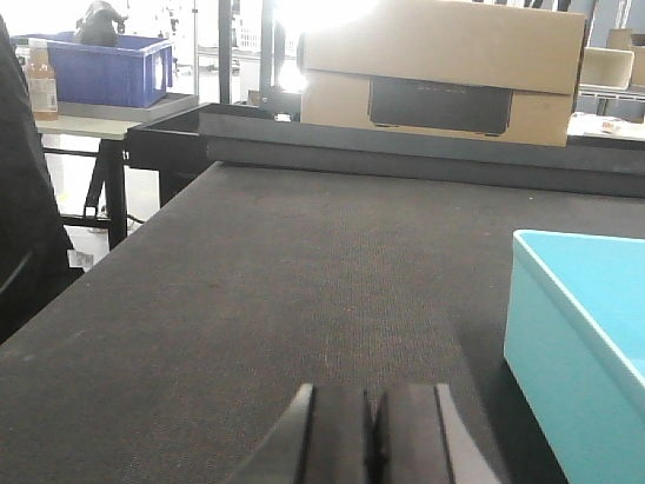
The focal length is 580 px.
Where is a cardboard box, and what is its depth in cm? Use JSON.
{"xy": [441, 71], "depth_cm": 96.9}
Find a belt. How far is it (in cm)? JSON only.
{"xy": [237, 306], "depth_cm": 51.9}
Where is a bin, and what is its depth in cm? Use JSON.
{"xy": [636, 390], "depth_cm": 24.6}
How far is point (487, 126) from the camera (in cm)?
104.8
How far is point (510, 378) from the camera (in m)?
0.435
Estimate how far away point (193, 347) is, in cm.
44.6
